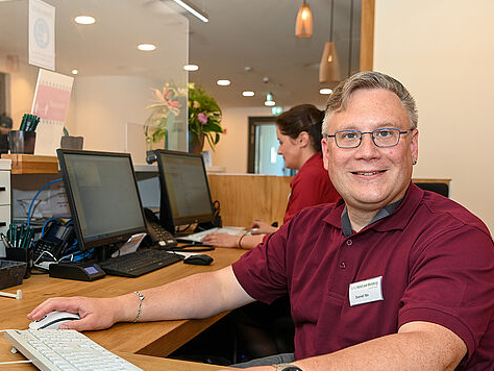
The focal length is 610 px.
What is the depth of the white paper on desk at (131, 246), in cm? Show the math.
Edges: (111, 257), (146, 233)
Real span across the view: about 16.9 cm
Apparent span = sqrt((146 - 111)^2 + (257 - 233)^2) = 42 px
Depth = focal length * real span / apparent span = 610 * 16.9 / 42 = 245.5 cm
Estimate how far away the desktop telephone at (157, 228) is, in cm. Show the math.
Edges: (143, 208), (174, 246)
Real span across the view: about 21.6 cm
Apparent span = sqrt((174 - 143)^2 + (246 - 208)^2) = 49 px
Depth = focal length * real span / apparent span = 610 * 21.6 / 49 = 268.9 cm
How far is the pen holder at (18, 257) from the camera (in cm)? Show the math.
Edges: (24, 247), (24, 279)
Real span across the view: about 10.0 cm
Apparent span = 279 - 247 = 32 px
Depth = focal length * real span / apparent span = 610 * 10.0 / 32 = 190.6 cm
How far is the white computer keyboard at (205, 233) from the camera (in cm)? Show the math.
Edges: (180, 239), (244, 228)
Real span across the view: about 35.0 cm
Apparent span = sqrt((244 - 180)^2 + (239 - 228)^2) = 65 px
Depth = focal length * real span / apparent span = 610 * 35.0 / 65 = 328.5 cm
